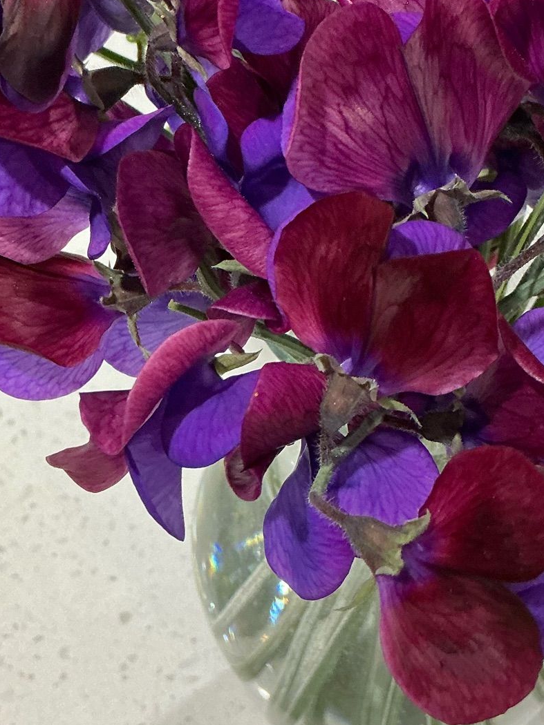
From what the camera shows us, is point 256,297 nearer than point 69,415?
Yes

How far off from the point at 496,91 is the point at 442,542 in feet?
0.34

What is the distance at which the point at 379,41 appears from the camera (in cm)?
26

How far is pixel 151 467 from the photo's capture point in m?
0.35

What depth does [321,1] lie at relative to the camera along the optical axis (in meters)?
0.29

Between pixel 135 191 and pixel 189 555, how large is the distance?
1.33 ft

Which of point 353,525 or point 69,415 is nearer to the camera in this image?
point 353,525

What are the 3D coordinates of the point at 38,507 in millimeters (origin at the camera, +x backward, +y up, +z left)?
(-679, -79, 128)

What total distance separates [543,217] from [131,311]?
0.12m

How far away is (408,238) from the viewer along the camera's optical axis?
271mm

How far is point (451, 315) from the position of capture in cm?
26

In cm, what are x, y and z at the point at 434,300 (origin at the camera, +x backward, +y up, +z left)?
(-26, 1, -4)

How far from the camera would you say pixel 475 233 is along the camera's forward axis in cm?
30

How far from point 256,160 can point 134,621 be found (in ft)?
1.34

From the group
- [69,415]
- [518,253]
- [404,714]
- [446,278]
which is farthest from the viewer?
[69,415]

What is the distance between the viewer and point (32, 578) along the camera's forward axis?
659 millimetres

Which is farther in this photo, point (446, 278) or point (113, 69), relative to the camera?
point (113, 69)

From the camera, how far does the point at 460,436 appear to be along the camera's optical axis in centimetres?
32

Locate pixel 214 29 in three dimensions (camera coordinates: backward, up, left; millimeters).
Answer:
(-282, 79, 14)

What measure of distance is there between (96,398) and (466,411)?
111 mm

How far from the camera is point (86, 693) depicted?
62cm

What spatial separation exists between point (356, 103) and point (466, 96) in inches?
1.0

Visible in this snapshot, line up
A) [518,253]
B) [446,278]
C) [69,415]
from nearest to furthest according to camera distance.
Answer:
[446,278] → [518,253] → [69,415]
